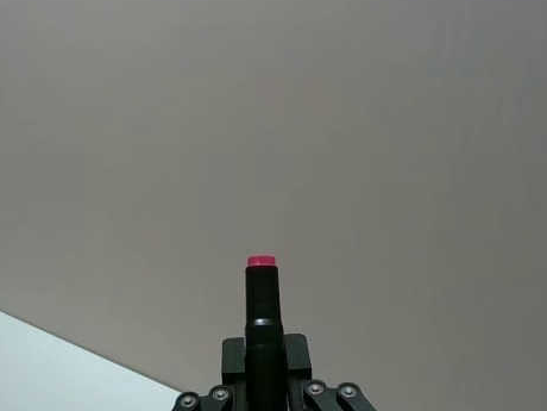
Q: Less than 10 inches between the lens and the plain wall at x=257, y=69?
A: No
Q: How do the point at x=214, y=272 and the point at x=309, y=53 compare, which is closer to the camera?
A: The point at x=309, y=53
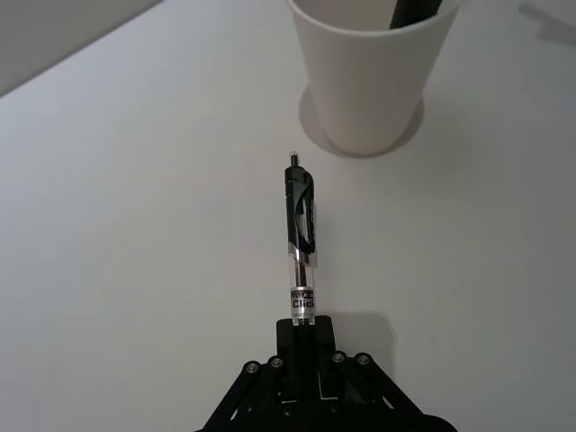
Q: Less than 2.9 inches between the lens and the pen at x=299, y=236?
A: No
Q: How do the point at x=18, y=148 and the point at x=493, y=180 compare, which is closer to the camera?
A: The point at x=493, y=180
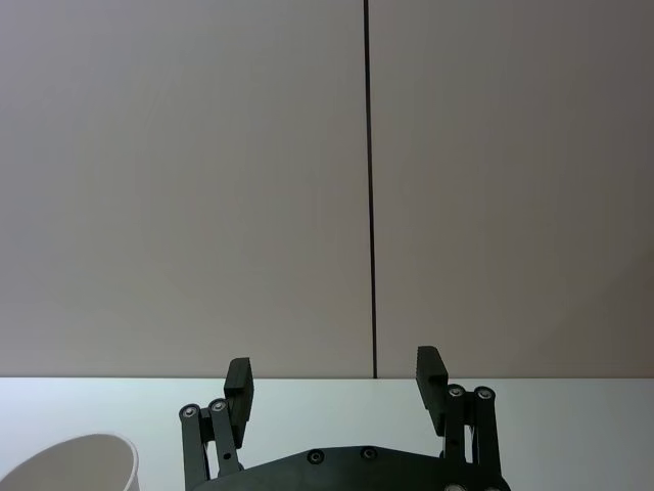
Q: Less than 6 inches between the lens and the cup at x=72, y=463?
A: No
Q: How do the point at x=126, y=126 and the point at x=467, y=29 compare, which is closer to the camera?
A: The point at x=467, y=29
